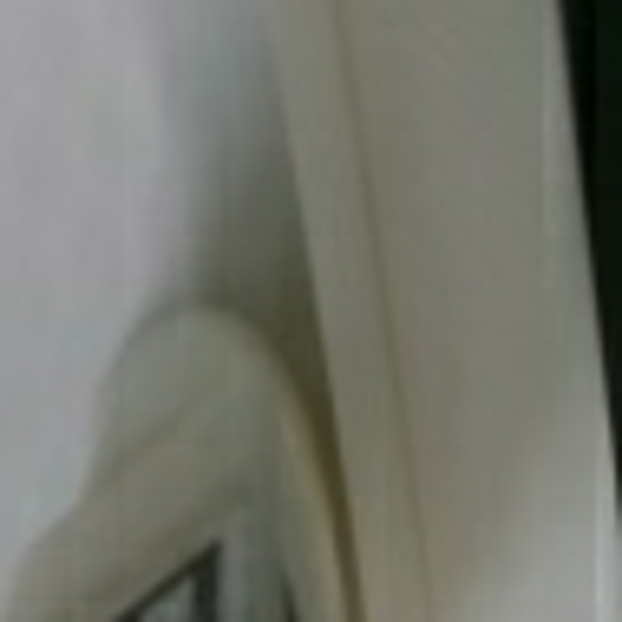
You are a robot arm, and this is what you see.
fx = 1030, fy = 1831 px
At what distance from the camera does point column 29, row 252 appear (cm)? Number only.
13.2
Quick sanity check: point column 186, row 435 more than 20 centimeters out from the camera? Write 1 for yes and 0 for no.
0
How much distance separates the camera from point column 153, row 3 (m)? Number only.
0.129
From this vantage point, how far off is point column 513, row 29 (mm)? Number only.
108
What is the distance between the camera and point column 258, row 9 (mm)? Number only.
130
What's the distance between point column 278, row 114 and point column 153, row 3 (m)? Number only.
0.018
